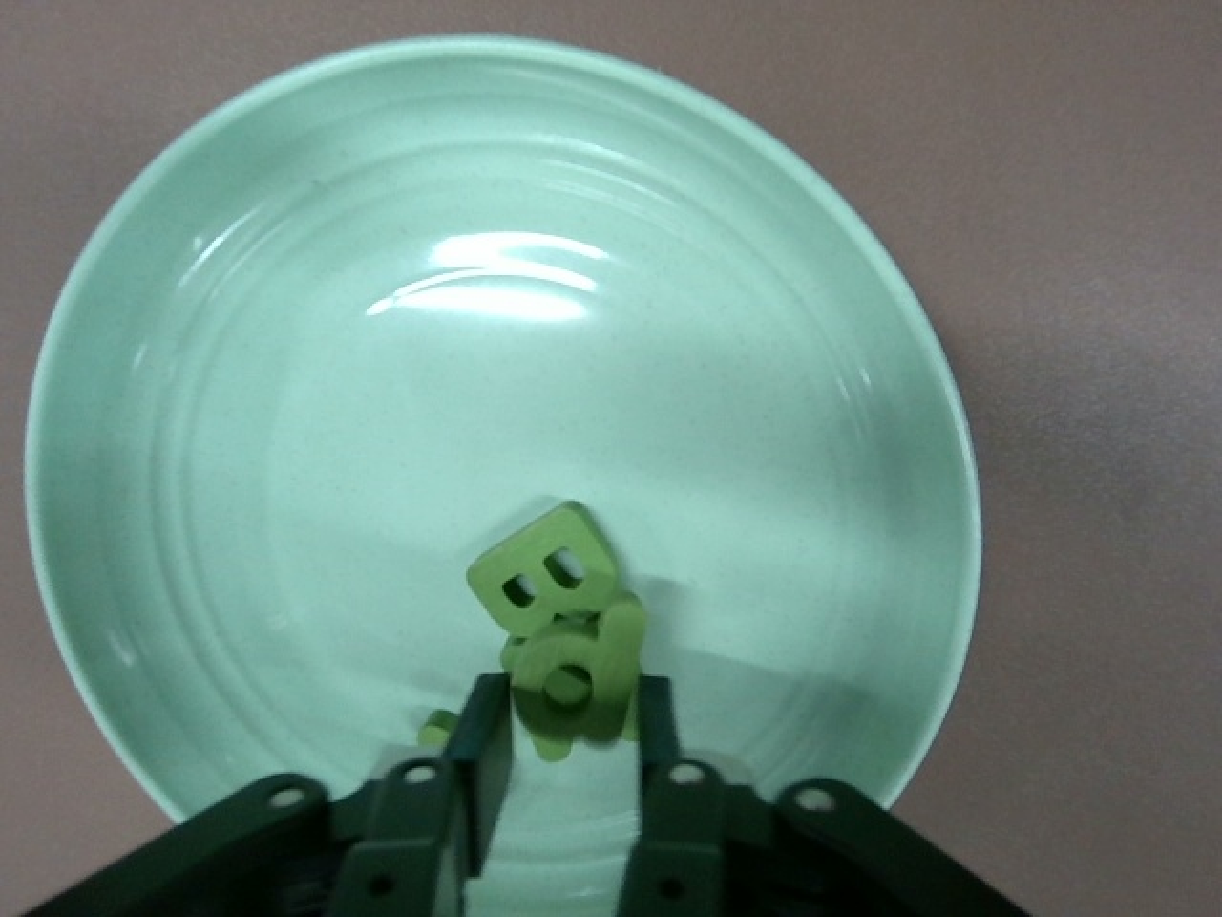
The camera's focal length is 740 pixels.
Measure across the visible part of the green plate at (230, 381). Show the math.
Physical size ≈ 18.9 cm
Edges: (28, 433), (966, 418)
Apparent size = √((966 − 28)² + (433 − 418)²) = 938 px
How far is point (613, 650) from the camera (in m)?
0.143
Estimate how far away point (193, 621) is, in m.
0.180
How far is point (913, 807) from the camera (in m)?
0.182
